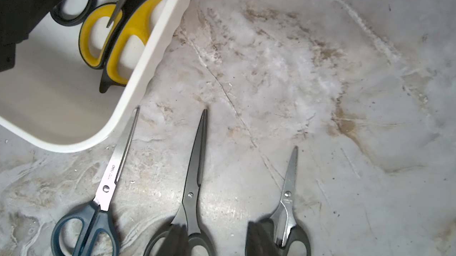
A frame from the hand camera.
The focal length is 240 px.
**Side of the scissors seen at (93, 214) with respect to the end effector: left or right? Return JSON.**
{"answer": "left"}

**After a 0.07 m push forward along its pointing axis, is the end effector still shy of the scissors seen at (93, 214)? Return JSON.**
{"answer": true}

